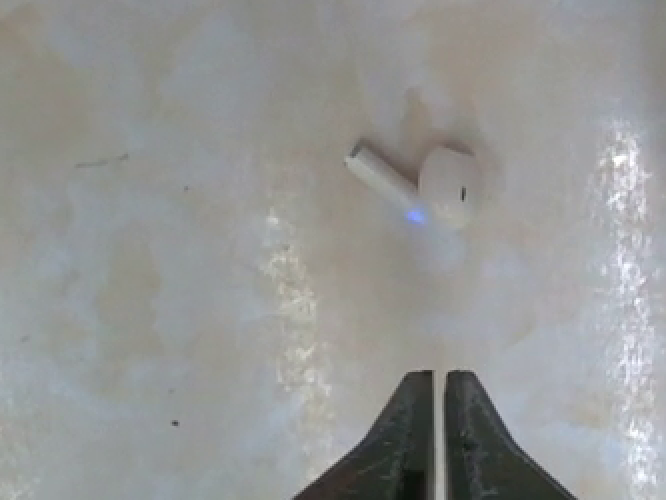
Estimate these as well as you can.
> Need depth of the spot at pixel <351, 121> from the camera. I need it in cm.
19.9 cm.
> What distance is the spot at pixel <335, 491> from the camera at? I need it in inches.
3.6 in.
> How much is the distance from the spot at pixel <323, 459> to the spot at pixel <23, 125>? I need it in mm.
105 mm.
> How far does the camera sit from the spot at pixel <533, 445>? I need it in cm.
21.0 cm.
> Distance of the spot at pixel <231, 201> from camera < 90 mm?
No.
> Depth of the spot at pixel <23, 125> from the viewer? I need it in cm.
20.8 cm.
